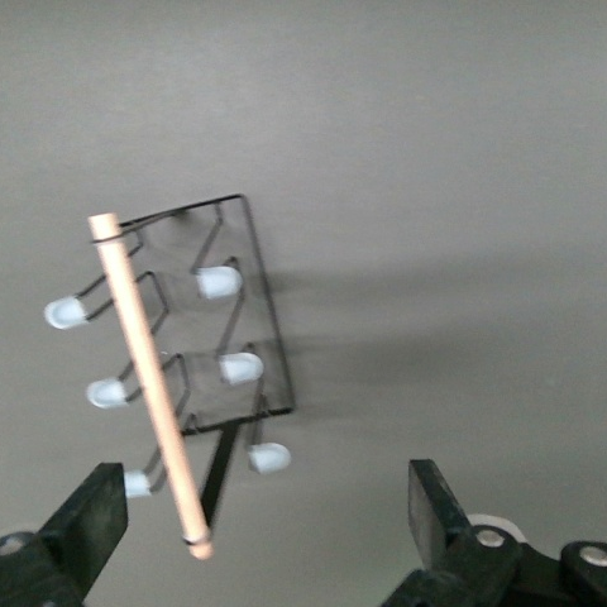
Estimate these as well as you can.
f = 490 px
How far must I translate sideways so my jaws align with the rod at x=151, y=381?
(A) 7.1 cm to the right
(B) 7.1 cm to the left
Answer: (B) 7.1 cm to the left
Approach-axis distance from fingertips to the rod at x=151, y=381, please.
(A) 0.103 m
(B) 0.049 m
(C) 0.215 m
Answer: (A) 0.103 m
